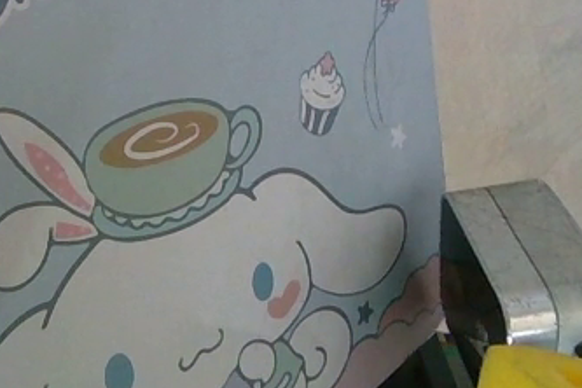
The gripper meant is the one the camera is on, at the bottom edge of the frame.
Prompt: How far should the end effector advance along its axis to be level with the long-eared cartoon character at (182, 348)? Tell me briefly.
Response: About 2.3cm, forward only.

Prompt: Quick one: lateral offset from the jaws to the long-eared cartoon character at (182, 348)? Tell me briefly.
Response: About 0.5cm left.

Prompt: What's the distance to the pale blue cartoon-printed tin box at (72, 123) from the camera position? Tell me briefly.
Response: I'd estimate 10.1cm.

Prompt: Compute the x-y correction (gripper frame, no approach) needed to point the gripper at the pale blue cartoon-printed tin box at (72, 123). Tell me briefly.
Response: You'd go 2.0cm left and 2.8cm up.

